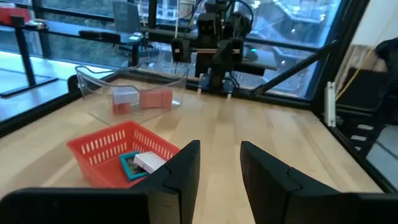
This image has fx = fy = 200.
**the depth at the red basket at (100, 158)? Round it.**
About 33 centimeters.

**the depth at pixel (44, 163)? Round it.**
About 32 centimeters.

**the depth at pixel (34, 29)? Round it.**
About 192 centimeters.

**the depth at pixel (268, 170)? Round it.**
About 7 centimeters.

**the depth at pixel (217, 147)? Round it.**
About 43 centimeters.

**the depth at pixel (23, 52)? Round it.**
About 240 centimeters.

